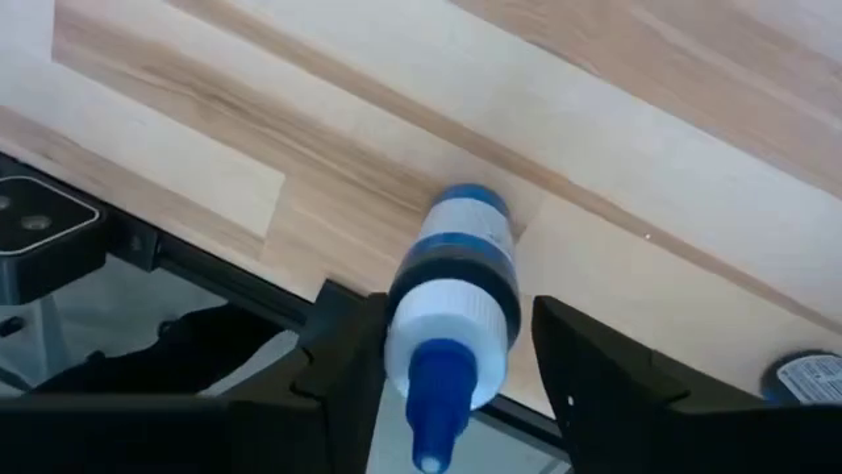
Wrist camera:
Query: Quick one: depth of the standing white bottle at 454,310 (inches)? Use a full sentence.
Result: The z-distance from the camera to the standing white bottle at 454,310 is 3.7 in.
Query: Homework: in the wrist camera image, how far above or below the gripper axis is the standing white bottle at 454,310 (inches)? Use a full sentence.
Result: In the wrist camera image, the vertical offset of the standing white bottle at 454,310 from the gripper's pointing line is 0.3 in up.
